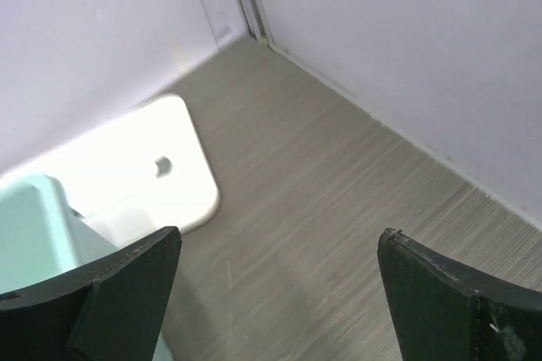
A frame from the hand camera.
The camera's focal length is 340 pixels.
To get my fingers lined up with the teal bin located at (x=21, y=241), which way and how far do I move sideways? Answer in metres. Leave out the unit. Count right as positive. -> -0.225
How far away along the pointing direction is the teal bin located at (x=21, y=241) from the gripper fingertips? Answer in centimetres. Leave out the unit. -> 7.8
